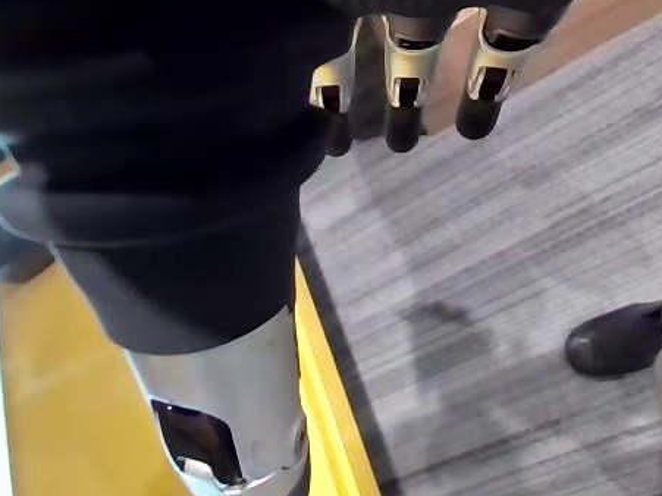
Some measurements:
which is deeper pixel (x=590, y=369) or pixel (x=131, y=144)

pixel (x=590, y=369)

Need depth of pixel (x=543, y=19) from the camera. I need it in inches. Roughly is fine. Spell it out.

four inches

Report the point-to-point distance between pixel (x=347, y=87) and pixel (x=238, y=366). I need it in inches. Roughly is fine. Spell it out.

four inches

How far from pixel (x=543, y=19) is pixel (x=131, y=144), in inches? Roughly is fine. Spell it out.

four inches

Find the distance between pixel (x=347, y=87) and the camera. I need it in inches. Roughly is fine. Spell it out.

six inches

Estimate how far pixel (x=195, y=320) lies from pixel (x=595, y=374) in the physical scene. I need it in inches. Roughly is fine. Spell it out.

twenty-three inches

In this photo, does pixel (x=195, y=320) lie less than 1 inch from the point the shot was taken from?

no

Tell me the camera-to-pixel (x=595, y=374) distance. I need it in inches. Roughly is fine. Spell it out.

twenty inches

